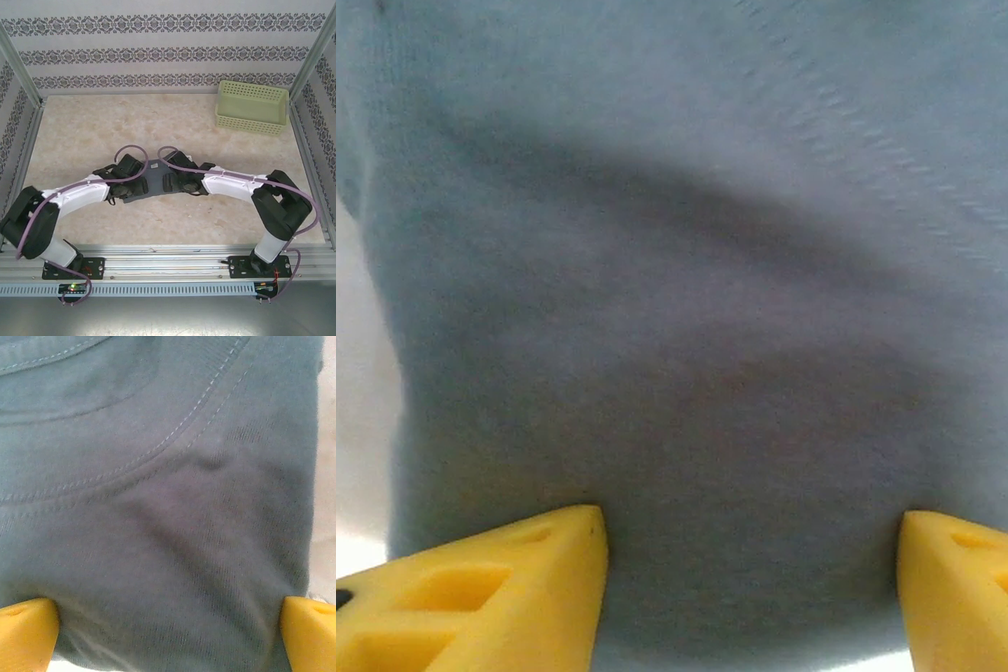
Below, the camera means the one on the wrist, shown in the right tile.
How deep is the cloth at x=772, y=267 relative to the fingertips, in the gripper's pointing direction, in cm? Around 2.1 cm.
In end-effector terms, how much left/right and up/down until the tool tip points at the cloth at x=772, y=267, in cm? Right by 0.3 cm, then up by 3.9 cm.
